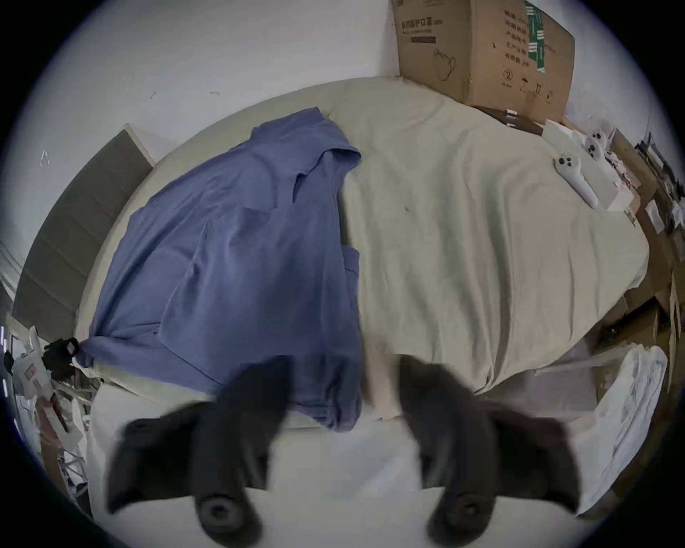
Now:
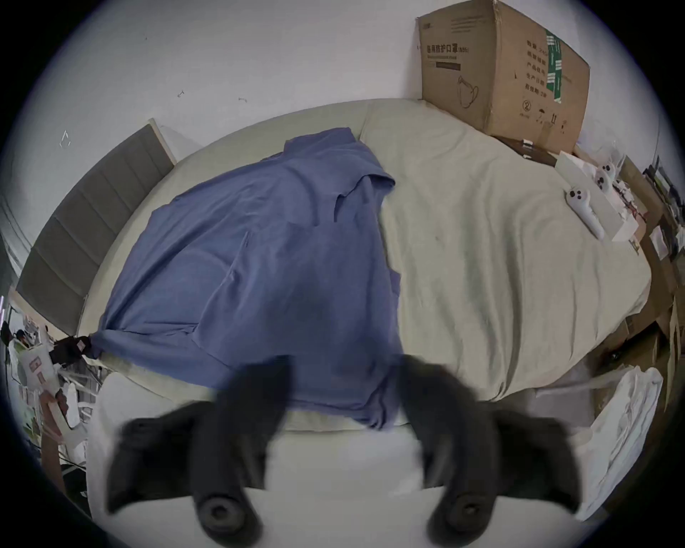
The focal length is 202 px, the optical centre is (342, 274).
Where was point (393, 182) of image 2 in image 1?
[359, 155]
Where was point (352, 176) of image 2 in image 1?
[314, 153]
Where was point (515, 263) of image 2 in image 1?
[499, 232]
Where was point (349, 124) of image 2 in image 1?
[318, 104]
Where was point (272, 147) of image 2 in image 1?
[240, 136]
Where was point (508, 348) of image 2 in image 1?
[495, 330]
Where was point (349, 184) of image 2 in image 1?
[310, 162]
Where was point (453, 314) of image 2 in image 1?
[426, 292]
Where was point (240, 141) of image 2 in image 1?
[213, 134]
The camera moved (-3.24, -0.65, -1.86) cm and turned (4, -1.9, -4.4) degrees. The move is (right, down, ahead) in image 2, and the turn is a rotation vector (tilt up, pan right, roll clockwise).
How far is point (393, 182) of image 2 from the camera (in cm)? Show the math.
Match in image 1: (359, 155)
Lens distortion: too large to triangulate
Depth by eye ≈ 27.4 cm
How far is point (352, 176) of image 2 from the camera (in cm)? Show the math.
Match in image 1: (314, 153)
Lens distortion: too large to triangulate
Depth by eye ≈ 27.7 cm
